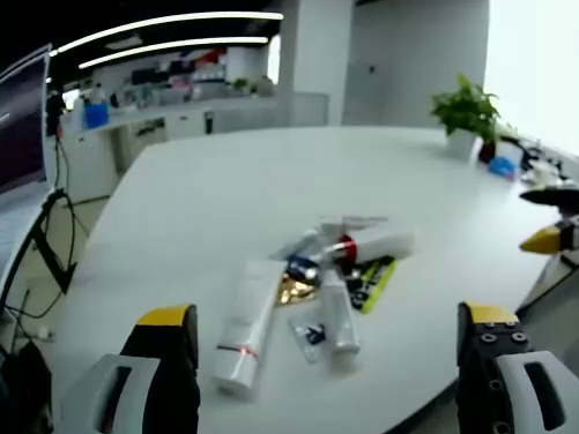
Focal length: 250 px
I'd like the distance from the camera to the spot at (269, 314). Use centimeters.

~26.2 centimeters

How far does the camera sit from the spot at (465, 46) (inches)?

~59.3 inches

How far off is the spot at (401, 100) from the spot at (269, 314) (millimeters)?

~3006 millimeters

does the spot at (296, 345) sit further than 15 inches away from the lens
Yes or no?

no

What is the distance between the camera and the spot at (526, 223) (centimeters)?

~41.1 centimeters

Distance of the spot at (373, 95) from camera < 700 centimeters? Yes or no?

yes

